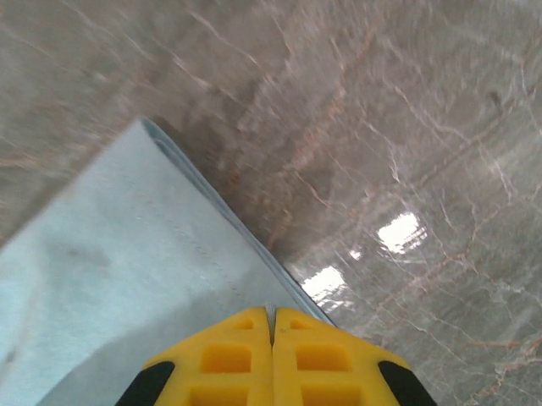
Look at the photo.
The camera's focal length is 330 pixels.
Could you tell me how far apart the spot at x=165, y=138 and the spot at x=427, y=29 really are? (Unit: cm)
9.4 cm
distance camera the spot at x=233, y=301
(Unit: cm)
12.5 cm
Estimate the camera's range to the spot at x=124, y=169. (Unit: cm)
11.3 cm
